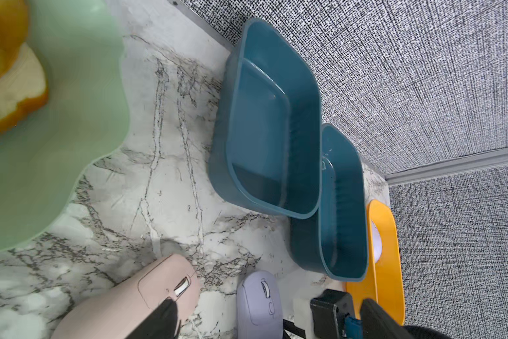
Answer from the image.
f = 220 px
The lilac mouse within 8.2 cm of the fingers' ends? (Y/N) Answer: N
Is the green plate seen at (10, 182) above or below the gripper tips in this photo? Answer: above
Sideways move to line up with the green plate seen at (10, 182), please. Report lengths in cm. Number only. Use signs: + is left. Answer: +16.5
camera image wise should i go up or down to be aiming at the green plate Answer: up
